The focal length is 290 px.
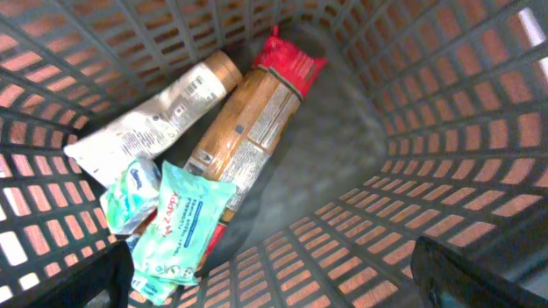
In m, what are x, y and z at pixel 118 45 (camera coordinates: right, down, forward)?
(-0.139, -0.097, 0.254)

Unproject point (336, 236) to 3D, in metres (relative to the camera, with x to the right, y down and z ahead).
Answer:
(0.059, 0.078, 0.268)

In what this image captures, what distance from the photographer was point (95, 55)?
25.0 cm

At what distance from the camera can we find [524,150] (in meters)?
0.208

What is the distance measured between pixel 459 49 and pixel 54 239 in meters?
0.379

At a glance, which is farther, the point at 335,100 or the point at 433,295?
the point at 335,100

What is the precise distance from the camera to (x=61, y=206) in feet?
0.891

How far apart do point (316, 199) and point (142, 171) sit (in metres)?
0.210

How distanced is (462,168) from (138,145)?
1.079 ft

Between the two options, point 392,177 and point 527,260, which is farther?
point 392,177

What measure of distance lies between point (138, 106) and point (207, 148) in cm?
9.6

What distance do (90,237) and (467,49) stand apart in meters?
0.386

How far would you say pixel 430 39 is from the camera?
0.252 metres

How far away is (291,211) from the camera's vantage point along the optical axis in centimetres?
36.5

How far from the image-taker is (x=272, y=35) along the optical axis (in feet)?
1.164

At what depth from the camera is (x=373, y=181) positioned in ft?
1.164

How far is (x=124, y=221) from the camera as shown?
299 millimetres

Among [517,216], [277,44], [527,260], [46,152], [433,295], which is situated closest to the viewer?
[433,295]

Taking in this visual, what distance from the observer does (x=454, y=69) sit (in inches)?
9.69

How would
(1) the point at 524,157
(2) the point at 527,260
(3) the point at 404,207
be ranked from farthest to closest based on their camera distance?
1. (3) the point at 404,207
2. (1) the point at 524,157
3. (2) the point at 527,260

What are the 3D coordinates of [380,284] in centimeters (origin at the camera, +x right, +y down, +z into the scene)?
(6.6, 8.1, 17.4)

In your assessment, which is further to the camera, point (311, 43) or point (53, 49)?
point (311, 43)

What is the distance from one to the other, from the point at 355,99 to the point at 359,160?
8.2cm
